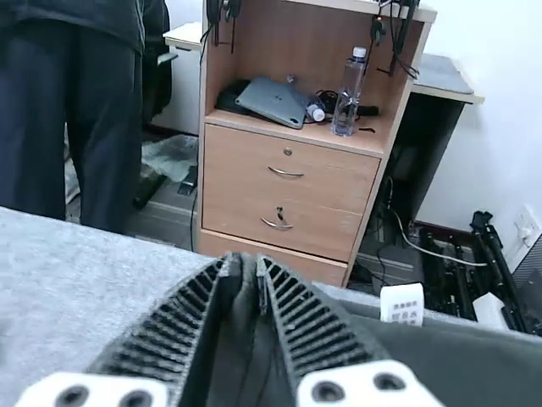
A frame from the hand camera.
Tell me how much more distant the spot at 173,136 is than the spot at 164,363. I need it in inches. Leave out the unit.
77.9
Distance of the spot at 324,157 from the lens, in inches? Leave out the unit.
41.1
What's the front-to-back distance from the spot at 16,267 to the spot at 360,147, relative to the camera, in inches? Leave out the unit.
23.3
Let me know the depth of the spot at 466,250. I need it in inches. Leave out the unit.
58.3
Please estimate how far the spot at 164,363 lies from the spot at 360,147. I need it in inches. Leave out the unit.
38.8
